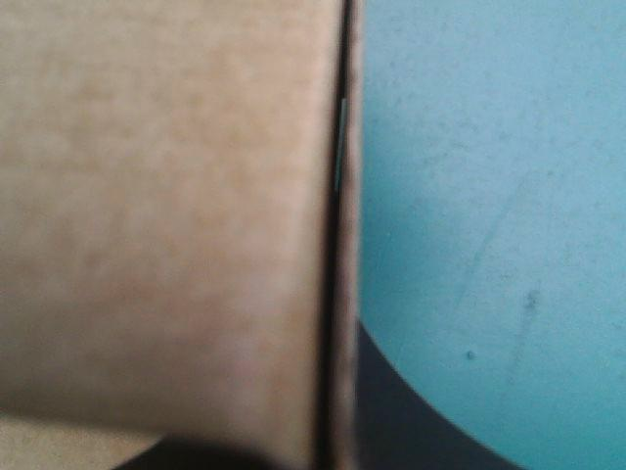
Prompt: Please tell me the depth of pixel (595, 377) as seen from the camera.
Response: about 22.7 cm

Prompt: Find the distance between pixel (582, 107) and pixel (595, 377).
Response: about 12.4 cm

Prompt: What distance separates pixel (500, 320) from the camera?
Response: about 23.0 cm

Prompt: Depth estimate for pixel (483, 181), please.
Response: about 22.5 cm

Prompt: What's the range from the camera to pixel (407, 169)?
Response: about 22.9 cm

